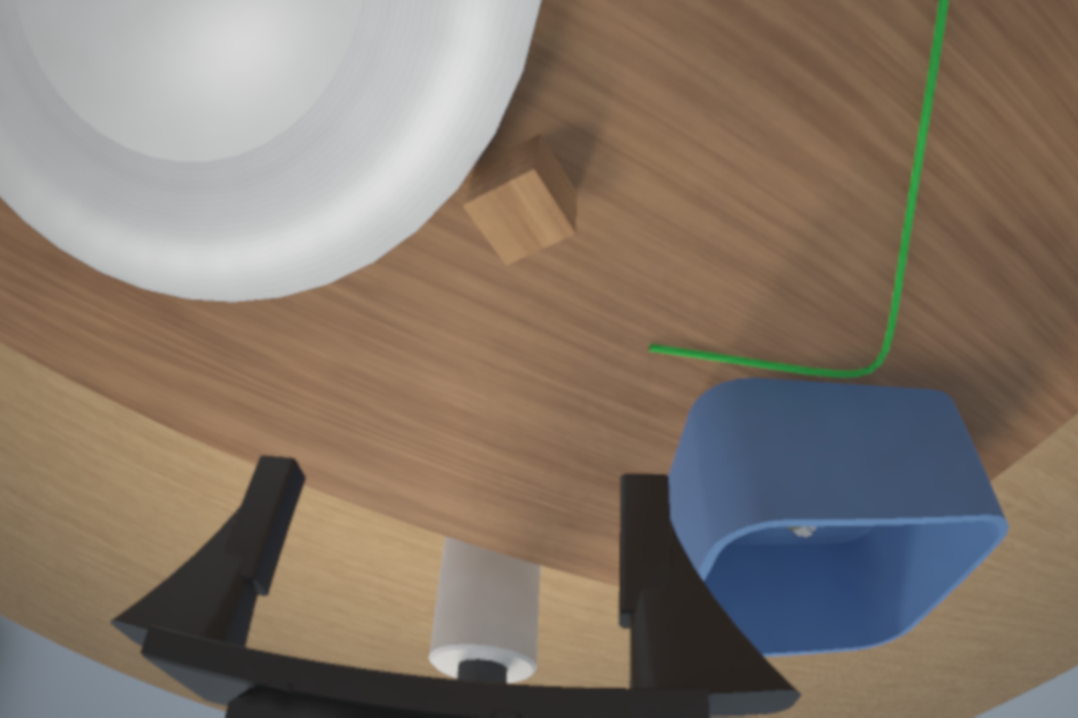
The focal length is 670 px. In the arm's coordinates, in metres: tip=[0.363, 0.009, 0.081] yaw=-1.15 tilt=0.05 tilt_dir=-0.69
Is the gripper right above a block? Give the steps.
Block: pixel (522, 201)
Going straight down, the gripper lands at: (508, 184)
Error right in the image ~ 0.004 m
Error up in the image ~ -0.006 m
Image right, in the arm's axes = (cos(yaw), sin(yaw)) = (cos(-1.15), sin(-1.15)) = (0.408, -0.913)
Image up, in the arm's axes = (-sin(yaw), cos(yaw)) = (0.913, 0.408)
Move = error right * image right + error up * image up = 0.004 * (0.408, -0.913) + (-0.006) * (0.913, 0.408) = (-0.004, -0.006) m
Goal = tip + move = (0.363, 0.009) + (-0.004, -0.006) = (0.359, 0.003) m
Length of the move = sqrt((-0.004)**2 + (-0.006)**2) = 0.007 m
Lined up (within 0.02 m)? 0.007 < 0.02, so yes
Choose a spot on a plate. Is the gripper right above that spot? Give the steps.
Plate: pixel (230, 96)
Going straight down, the gripper lands at: (508, 184)
Error right in the image ~ -0.103 m
Error up in the image ~ 0.031 m
Image right, in the arm's axes = (cos(yaw), sin(yaw)) = (cos(-1.15), sin(-1.15)) = (0.408, -0.913)
Image up, in the arm's axes = (-sin(yaw), cos(yaw)) = (0.913, 0.408)
Move = error right * image right + error up * image up = -0.103 * (0.408, -0.913) + 0.031 * (0.913, 0.408) = (-0.014, 0.107) m
Goal = tip + move = (0.363, 0.009) + (-0.014, 0.107) = (0.349, 0.116) m
Length of the move = sqrt((-0.014)**2 + 0.107**2) = 0.108 m
Lined up (within 0.02 m)? 0.108 >= 0.02, so no
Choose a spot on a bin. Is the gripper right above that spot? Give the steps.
Bin: pixel (829, 477)
Going straight down, the gripper lands at: (508, 184)
Error right in the image ~ 0.123 m
Error up in the image ~ -0.120 m
Image right, in the arm's axes = (cos(yaw), sin(yaw)) = (cos(-1.15), sin(-1.15)) = (0.408, -0.913)
Image up, in the arm's axes = (-sin(yaw), cos(yaw)) = (0.913, 0.408)
Move = error right * image right + error up * image up = 0.123 * (0.408, -0.913) + (-0.120) * (0.913, 0.408) = (-0.059, -0.161) m
Goal = tip + move = (0.363, 0.009) + (-0.059, -0.161) = (0.304, -0.152) m
Length of the move = sqrt((-0.059)**2 + (-0.161)**2) = 0.171 m
Lined up (within 0.02 m)? 0.171 >= 0.02, so no
